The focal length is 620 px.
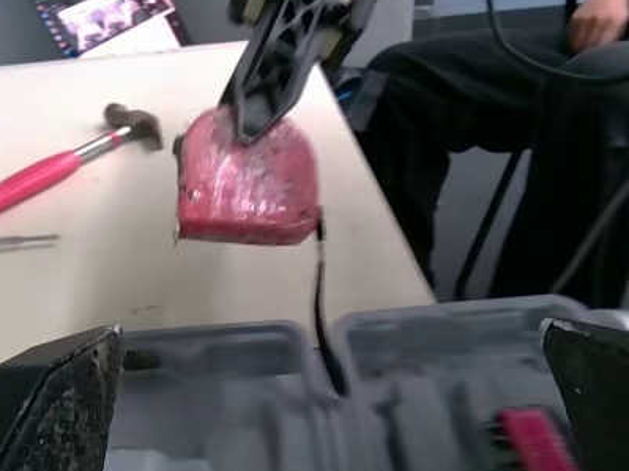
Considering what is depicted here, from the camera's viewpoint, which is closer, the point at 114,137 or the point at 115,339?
the point at 115,339

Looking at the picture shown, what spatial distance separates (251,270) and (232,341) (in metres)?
0.07

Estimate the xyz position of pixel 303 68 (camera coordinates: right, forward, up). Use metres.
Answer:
(-0.005, 0.262, 0.069)

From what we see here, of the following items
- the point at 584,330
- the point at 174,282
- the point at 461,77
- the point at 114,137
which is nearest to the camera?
the point at 584,330

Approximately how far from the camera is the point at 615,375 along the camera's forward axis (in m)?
0.08

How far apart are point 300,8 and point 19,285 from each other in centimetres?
21.9

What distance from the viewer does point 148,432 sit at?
0.24 metres

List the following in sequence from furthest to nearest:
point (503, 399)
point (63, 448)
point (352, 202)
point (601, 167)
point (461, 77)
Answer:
1. point (461, 77)
2. point (601, 167)
3. point (352, 202)
4. point (503, 399)
5. point (63, 448)

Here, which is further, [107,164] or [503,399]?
[107,164]

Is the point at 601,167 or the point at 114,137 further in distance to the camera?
the point at 601,167

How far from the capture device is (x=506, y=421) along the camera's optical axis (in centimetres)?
23.3

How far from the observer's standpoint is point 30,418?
64 millimetres

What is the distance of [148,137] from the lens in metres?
0.49

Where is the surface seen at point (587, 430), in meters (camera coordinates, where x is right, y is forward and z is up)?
(0.040, 0.091, -0.029)

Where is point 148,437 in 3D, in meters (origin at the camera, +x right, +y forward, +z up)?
(-0.067, 0.242, -0.081)

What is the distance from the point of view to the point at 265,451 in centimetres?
23.2

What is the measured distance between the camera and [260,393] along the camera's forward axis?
25.6 cm

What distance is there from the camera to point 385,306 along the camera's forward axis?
31.2 centimetres

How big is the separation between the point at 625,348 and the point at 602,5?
1124 millimetres

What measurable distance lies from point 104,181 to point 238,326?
209mm

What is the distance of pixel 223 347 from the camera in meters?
0.28

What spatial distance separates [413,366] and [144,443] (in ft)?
0.39

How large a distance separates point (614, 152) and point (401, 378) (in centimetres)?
57.7
